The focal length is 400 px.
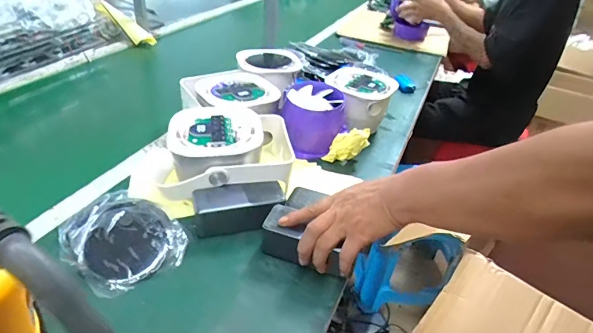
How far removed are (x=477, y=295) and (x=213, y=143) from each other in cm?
45.4

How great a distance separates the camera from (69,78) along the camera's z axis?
1.038 m

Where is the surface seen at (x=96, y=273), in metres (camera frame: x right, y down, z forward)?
(-0.246, 0.131, 0.490)

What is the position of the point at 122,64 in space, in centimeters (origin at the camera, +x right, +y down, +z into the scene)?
(-50.6, -29.7, 116.0)

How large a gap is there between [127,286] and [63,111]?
2.585ft

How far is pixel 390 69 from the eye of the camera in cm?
133.0

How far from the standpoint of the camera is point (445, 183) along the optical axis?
1.283ft

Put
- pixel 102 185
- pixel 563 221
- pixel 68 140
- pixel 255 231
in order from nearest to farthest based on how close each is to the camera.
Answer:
pixel 563 221 < pixel 255 231 < pixel 102 185 < pixel 68 140

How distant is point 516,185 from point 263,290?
0.324 meters

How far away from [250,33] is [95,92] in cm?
48.5

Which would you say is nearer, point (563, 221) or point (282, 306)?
point (563, 221)

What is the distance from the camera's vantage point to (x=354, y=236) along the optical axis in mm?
487

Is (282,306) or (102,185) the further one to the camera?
(102,185)

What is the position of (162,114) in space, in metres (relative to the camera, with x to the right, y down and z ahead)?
(-0.404, -0.157, 1.207)

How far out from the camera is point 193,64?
115.2 centimetres

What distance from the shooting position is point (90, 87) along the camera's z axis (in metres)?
1.133

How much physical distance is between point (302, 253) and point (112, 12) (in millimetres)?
1017

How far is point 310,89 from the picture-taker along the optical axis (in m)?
0.790

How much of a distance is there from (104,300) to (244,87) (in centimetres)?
44.5

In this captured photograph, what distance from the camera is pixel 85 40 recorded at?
1.093 m

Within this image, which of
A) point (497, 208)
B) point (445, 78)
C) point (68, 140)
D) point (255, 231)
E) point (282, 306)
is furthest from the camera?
point (445, 78)

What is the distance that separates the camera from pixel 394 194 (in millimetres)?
455

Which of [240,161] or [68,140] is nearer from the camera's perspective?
[240,161]
